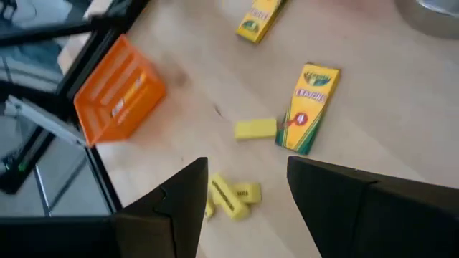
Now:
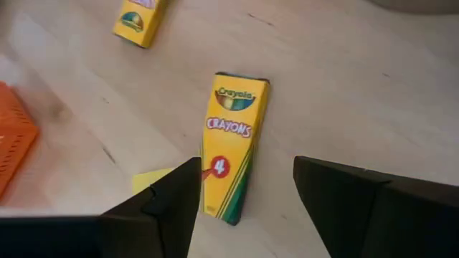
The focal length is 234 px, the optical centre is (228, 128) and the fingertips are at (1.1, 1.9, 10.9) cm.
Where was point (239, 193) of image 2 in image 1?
[310, 136]
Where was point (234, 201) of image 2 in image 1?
[307, 142]
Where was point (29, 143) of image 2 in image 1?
[156, 100]
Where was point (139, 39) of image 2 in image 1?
[254, 38]
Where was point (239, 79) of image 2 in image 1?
[321, 67]
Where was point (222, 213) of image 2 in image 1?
[297, 148]
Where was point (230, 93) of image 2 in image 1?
[314, 75]
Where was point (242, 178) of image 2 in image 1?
[314, 127]
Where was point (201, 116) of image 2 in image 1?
[292, 88]
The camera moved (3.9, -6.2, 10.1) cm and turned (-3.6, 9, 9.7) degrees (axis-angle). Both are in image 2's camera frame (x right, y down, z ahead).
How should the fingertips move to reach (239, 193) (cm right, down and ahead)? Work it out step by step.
Match in image 1: (310, 136)
Lens distortion: small
With the camera's turn undone = (310, 136) rotated by (3.6, -9, -9.7) degrees = (270, 111)
Parallax in y = 111 − 193 = -82 px
Pixels from centre = 111 − 128 = -17 px
Depth = (focal length × move down − pixels from centre × move ahead) / parallax = (234 × (-6.2) − (-17) × 10.1) / (-82) = (-1450.8 − (-171.7)) / (-82) = -1279.1 / (-82) = 15.6 cm
Right of the camera = (x − centre x) × depth / focal length = (239 − 228) × 15.6 / 234 = 0.7 cm
Down from the camera = (y − centre y) × depth / focal length = (193 − 128) × 15.6 / 234 = 4.3 cm
Offset = (right, down, depth) − fingertips = (0.7, 4.3, 15.6) − (1.1, 1.9, 10.9) = (-0.4, 2.4, 4.7) cm
Would the fingertips close on that exact spot? no
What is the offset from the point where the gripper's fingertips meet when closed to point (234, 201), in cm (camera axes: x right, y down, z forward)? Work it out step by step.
Match in image 1: (307, 142)
Lens distortion: small
With the camera's turn undone = (307, 142) rotated by (3.6, -9, -9.7) degrees = (268, 117)
Parallax in y = 117 − 201 = -84 px
Pixels from centre = 117 − 128 = -11 px
Depth = (focal length × move down − pixels from centre × move ahead) / parallax = (234 × (-6.2) − (-11) × 10.1) / (-84) = (-1450.8 − (-111.1)) / (-84) = -1339.7 / (-84) = 15.9 cm
Right of the camera = (x − centre x) × depth / focal length = (234 − 228) × 15.9 / 234 = 0.4 cm
Down from the camera = (y − centre y) × depth / focal length = (201 − 128) × 15.9 / 234 = 5.0 cm
Offset = (right, down, depth) − fingertips = (0.4, 5.0, 15.9) − (1.1, 1.9, 10.9) = (-0.7, 3.1, 5.0) cm
Would the fingertips close on that exact spot? no
